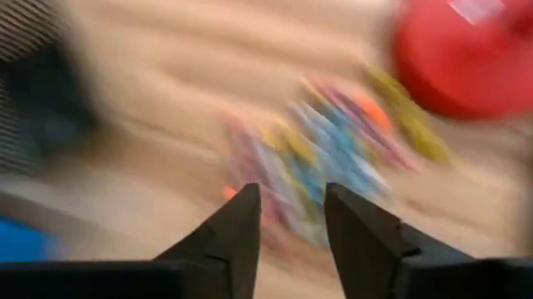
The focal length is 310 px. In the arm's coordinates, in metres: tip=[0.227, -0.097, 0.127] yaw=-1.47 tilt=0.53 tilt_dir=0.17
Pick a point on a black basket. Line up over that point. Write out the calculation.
Black basket: pixel (23, 109)
Going straight down, the gripper lands at: (287, 195)
Offset right in the image ≈ -0.227 m
Offset up in the image ≈ 0.071 m
Image right, in the arm's axes = (cos(yaw), sin(yaw)) = (cos(-1.47), sin(-1.47)) = (0.101, -0.995)
Image up, in the arm's axes = (-sin(yaw), cos(yaw)) = (0.995, 0.101)
Move = offset right · image right + offset up · image up = -0.227 · (0.101, -0.995) + 0.071 · (0.995, 0.101) = (0.048, 0.233) m
New position = tip + move = (0.227, -0.097) + (0.048, 0.233) = (0.275, 0.136) m
Distance to move = √(0.048² + 0.233²) = 0.238 m
Lined up to begin with (within 0.02 m)? 0.238 ≥ 0.02, so no
